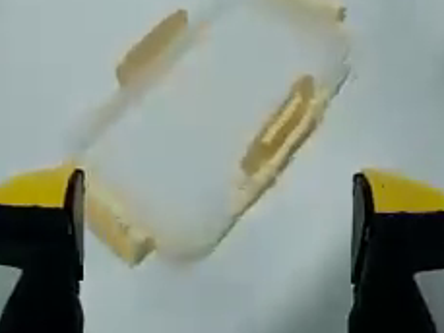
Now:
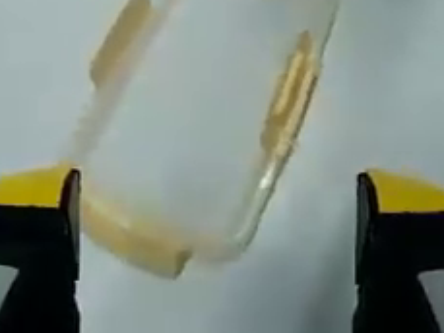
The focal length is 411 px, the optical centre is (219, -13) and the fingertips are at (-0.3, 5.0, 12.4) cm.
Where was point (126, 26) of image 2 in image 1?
[159, 38]
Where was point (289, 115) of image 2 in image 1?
[277, 149]
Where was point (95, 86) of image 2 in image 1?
[120, 85]
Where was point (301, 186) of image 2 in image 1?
[273, 214]
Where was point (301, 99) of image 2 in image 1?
[293, 138]
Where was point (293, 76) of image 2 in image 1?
[288, 115]
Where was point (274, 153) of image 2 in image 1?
[253, 179]
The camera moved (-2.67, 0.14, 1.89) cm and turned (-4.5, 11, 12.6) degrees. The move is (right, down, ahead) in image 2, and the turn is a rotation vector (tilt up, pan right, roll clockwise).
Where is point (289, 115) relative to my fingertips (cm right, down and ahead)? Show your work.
Same point in image 1: (277, 149)
Lens distortion: significant, but it mostly cancels in the depth
Without the rotation = (277, 149) rotated by (4.5, -11, -12.6) degrees = (227, 103)
Parallax in x = 227 - 289 = -62 px
Pixels from centre = 227 - 219 = 8 px
Depth = (focal length * move right - pixels from centre * move ahead) / parallax = (411 * (-2.67) - 8 * 1.89) / (-62) = (-1097.37 - 15.12) / (-62) = -1112.49 / (-62) = 17.9 cm
Right of the camera ~ 3.2 cm
Down from the camera ~ 5.8 cm
Offset = (right, down, depth) - fingertips = (3.2, 5.8, 17.9) - (-0.3, 5.0, 12.4) = (3.5, 0.8, 5.5) cm
Between the fingers? no
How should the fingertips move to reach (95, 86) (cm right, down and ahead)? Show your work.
Same point in image 1: (120, 85)
Lens distortion: small
Without the rotation = (120, 85) rotated by (4.5, -11, -12.6) degrees = (57, 85)
Parallax in x = 57 - 95 = -38 px
Pixels from centre = 57 - 219 = -162 px
Depth = (focal length * move right - pixels from centre * move ahead) / parallax = (411 * (-2.67) - (-162) * 1.89) / (-38) = (-1097.37 - (-306.18)) / (-38) = -791.19 / (-38) = 20.8 cm
Right of the camera ~ -6.6 cm
Down from the camera ~ 5.3 cm
Offset = (right, down, depth) - fingertips = (-6.6, 5.3, 20.8) - (-0.3, 5.0, 12.4) = (-6.3, 0.3, 8.4) cm
Between the fingers? no
